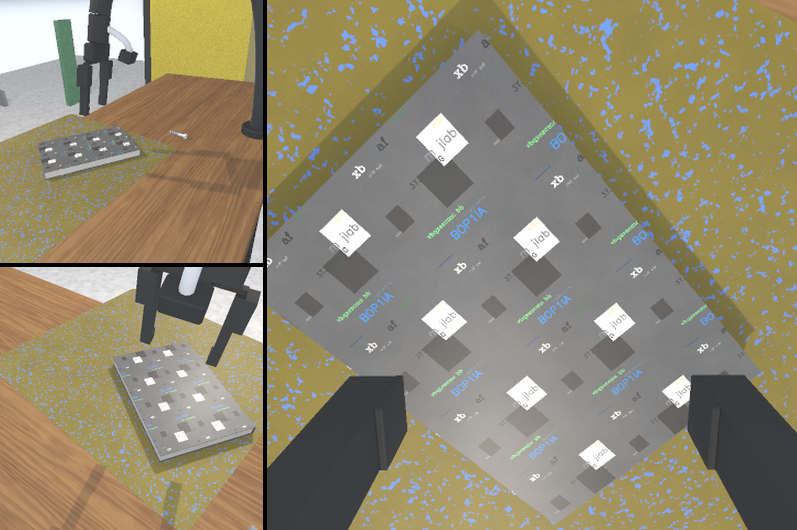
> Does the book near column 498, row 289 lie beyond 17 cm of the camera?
Yes.
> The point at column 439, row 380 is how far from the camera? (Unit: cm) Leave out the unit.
25.0
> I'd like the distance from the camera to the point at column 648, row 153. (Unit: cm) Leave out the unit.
23.4
